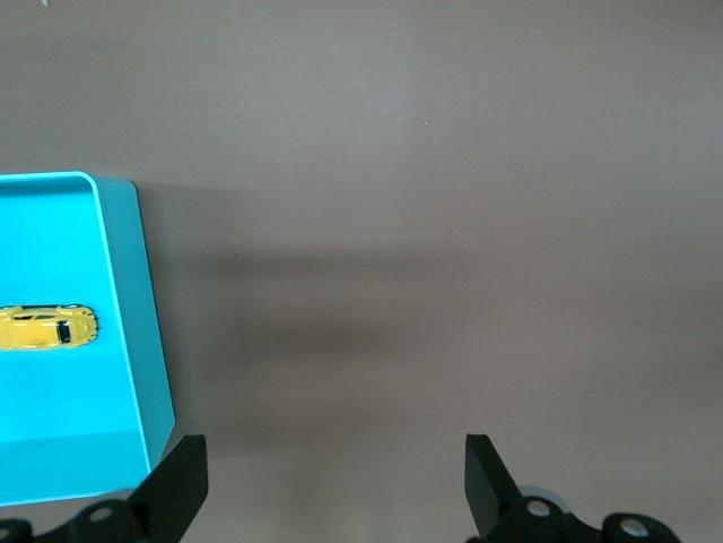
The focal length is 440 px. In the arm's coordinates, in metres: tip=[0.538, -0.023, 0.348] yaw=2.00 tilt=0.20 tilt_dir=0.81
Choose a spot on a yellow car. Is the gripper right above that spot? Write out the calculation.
Yellow car: pixel (28, 327)
Where the gripper would land: (332, 248)
Offset right in the picture ≈ -0.318 m
Offset up in the picture ≈ -0.062 m
Picture right, in the arm's axes = (cos(yaw), sin(yaw)) = (cos(2.00), sin(2.00)) = (-0.416, 0.909)
Picture up, in the arm's axes = (-sin(yaw), cos(yaw)) = (-0.909, -0.416)
Move = offset right × picture right + offset up × picture up = -0.318 × (-0.416, 0.909) + (-0.062) × (-0.909, -0.416) = (0.189, -0.263) m
Target = tip + move = (0.538, -0.023) + (0.189, -0.263) = (0.727, -0.286) m
Length of the move = √(0.189² + (-0.263)²) = 0.324 m
Lined up (within 0.02 m)? 0.324 ≥ 0.02, so no
